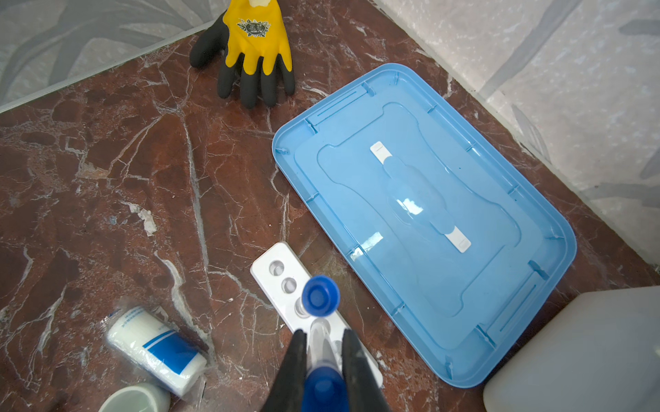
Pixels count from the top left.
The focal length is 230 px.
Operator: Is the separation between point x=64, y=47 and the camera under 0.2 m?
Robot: no
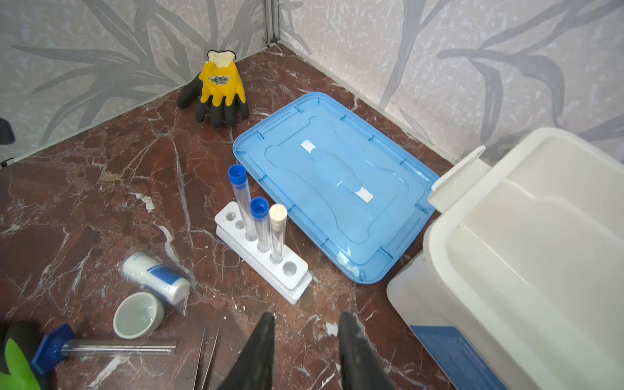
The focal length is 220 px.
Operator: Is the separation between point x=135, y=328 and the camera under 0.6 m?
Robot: yes
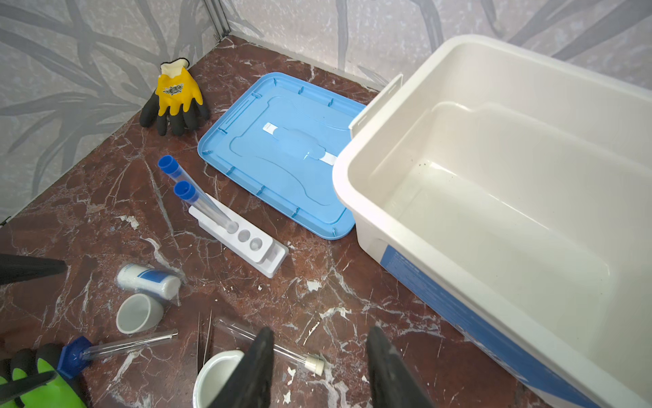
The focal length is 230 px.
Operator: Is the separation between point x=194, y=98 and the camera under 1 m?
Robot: yes
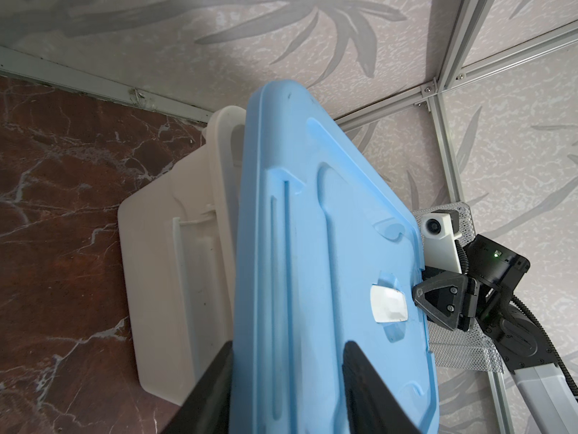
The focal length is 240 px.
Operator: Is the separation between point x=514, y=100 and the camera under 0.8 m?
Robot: yes
